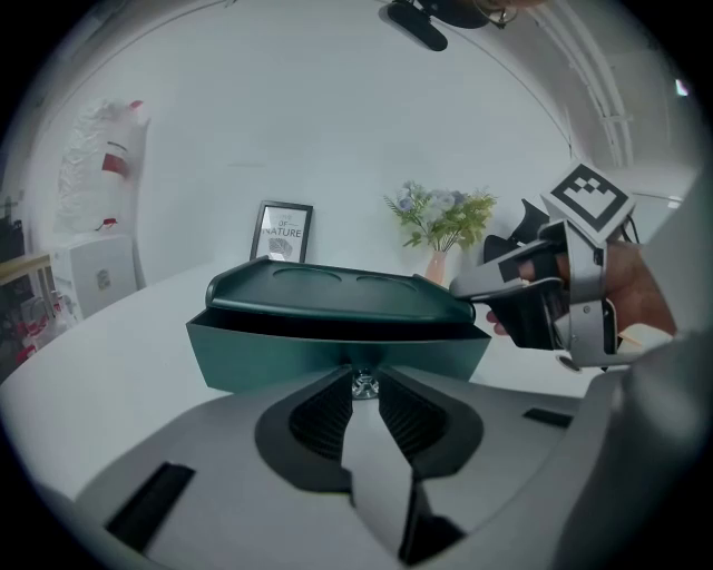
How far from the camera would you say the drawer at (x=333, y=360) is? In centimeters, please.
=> That's 11.0 cm.
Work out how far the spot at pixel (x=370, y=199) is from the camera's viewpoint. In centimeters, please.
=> I'd say 48.6 cm.
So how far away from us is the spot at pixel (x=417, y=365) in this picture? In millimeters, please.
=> Looks like 122 mm.
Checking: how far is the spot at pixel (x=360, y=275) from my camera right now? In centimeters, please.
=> Approximately 23.3 cm.
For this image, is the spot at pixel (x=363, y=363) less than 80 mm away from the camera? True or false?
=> false
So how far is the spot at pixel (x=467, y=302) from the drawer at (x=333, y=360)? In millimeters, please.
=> Estimated: 144 mm.
